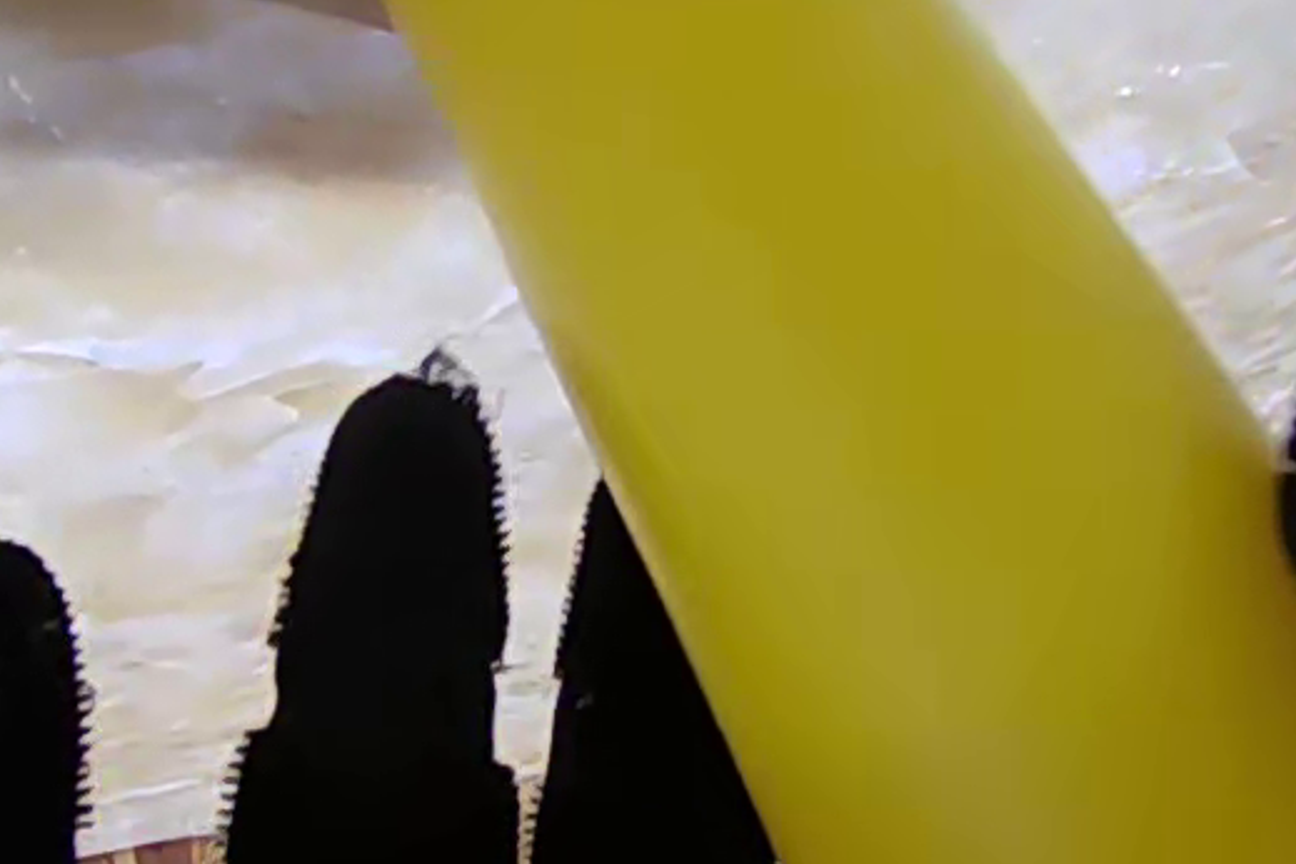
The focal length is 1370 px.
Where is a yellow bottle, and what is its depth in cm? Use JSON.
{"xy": [1129, 862], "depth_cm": 7.5}
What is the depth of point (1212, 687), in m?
0.08
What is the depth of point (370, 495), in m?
0.11
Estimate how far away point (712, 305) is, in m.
0.09
